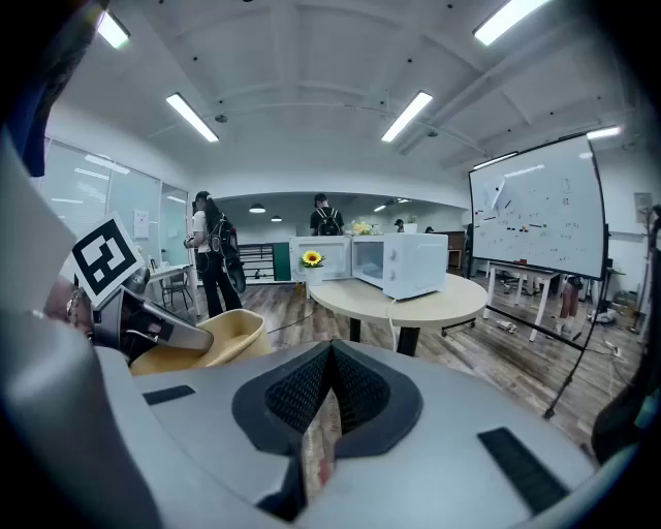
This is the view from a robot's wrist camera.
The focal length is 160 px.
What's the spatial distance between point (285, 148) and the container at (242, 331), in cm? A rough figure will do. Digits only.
388
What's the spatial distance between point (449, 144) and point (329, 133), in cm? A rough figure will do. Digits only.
293
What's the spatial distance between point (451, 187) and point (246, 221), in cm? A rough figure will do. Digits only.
612
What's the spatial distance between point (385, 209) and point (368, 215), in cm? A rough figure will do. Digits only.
57
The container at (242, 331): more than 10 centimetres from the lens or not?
yes
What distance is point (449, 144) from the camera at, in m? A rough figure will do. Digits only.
2.71
